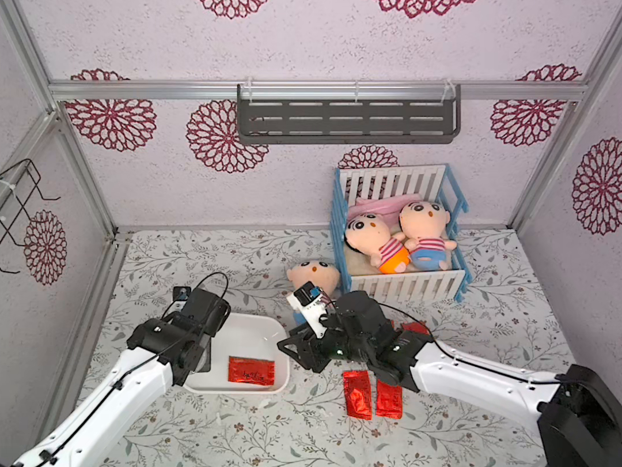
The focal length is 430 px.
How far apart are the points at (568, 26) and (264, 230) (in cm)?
83.5
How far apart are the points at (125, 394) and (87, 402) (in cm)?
4.0
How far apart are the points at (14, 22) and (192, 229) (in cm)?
60.4
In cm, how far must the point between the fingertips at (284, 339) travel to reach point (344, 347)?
14.6
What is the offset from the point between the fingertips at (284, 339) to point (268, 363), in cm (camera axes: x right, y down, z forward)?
-3.7, 7.5, 12.9
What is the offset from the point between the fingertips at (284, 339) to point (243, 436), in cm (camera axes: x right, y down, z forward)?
-8.3, 20.6, 5.0
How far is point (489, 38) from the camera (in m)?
0.888
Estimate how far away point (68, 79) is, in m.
0.941
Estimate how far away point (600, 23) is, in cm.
86.8
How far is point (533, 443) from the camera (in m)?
0.859
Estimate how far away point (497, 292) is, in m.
1.100
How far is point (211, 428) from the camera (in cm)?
88.1
